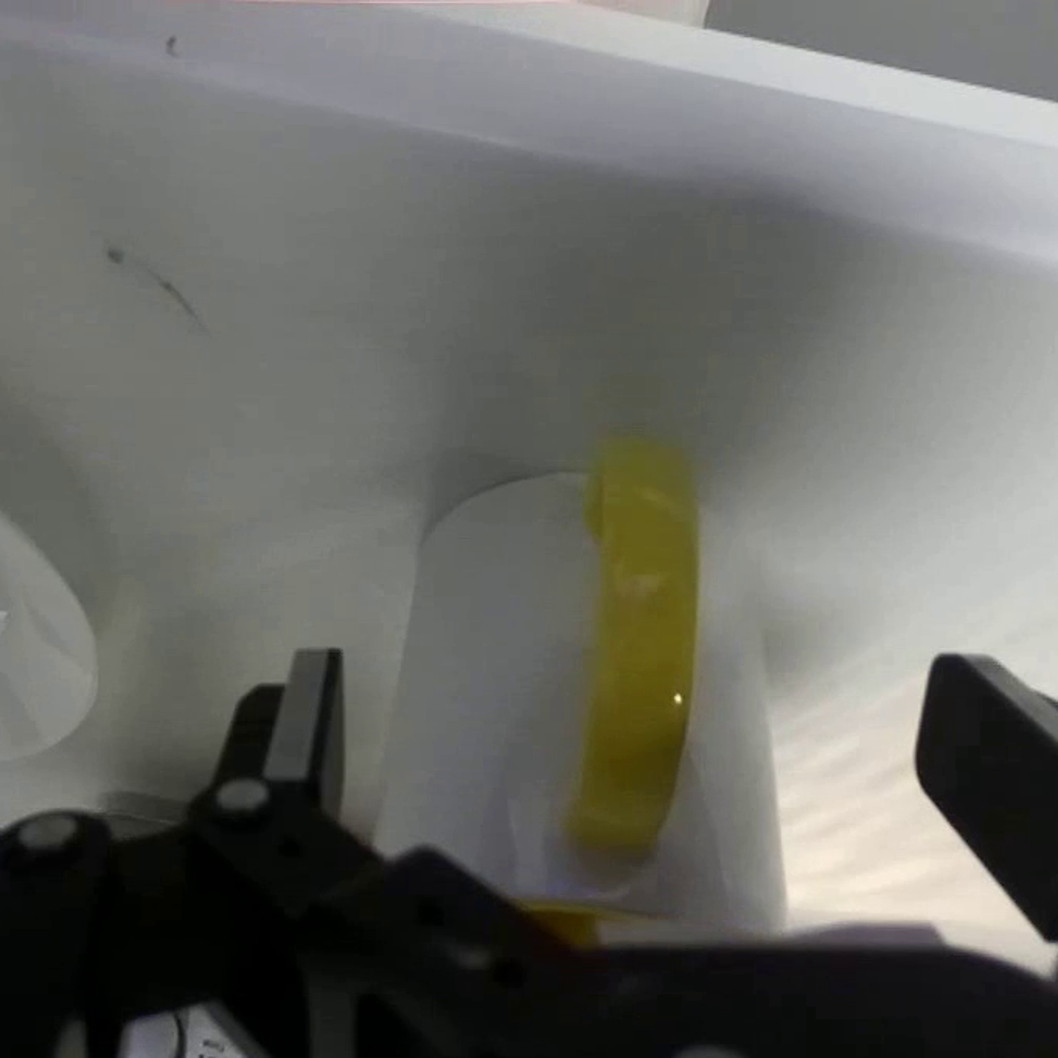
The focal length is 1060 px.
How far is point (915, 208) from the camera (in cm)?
17.7
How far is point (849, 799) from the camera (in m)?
0.324
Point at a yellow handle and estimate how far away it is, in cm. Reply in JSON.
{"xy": [637, 491], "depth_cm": 17.7}
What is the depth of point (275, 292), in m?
0.202
